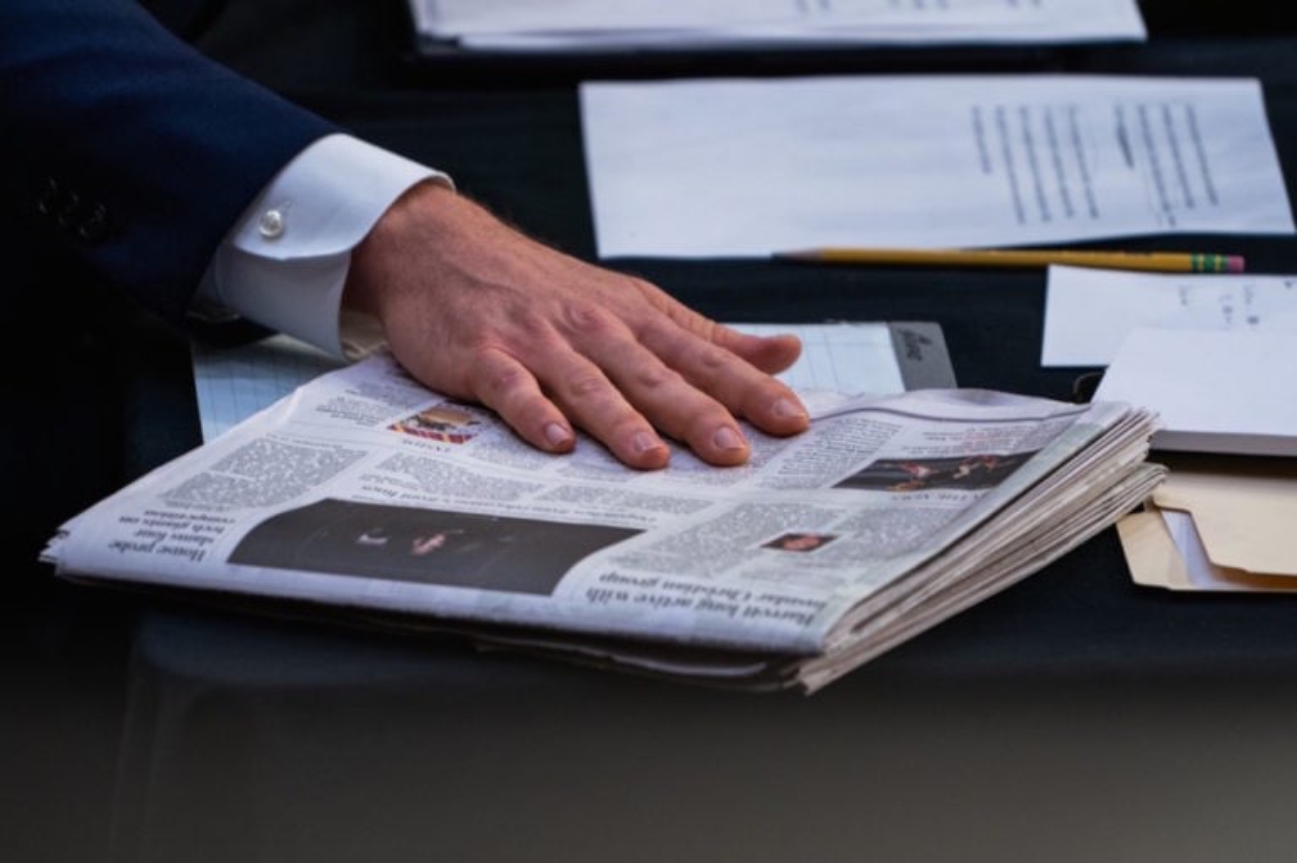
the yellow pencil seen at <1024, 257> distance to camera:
113.0 centimeters
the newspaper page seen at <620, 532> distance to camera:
88.9 centimeters
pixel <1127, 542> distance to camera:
92.9 centimeters
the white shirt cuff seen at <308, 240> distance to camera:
104.0 centimeters
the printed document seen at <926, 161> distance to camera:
120.1 centimeters
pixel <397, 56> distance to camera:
126.9 centimeters
